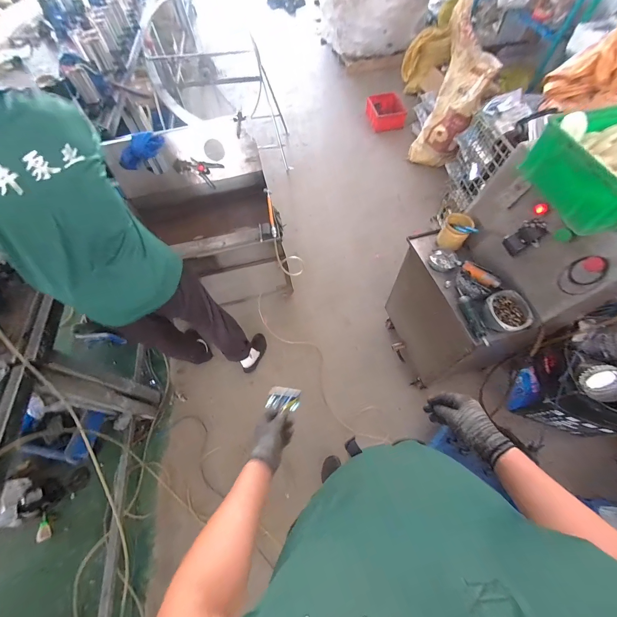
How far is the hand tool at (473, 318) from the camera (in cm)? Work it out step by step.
Edges: (464, 291), (487, 345)
True size across the view ≈ 20.3 cm
Apparent size = sqrt((487 - 464)^2 + (345 - 291)^2) = 59 px
Focal length ≈ 280 px
Distance = focal length * true size / apparent size = 280 * 20.3 / 59 = 96.3 cm
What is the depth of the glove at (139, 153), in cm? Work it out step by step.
Edges: (152, 132), (130, 170)
True size across the view ≈ 20.0 cm
Apparent size = sqrt((152 - 130)^2 + (170 - 132)^2) = 44 px
Distance = focal length * true size / apparent size = 280 * 20.0 / 44 = 127.3 cm
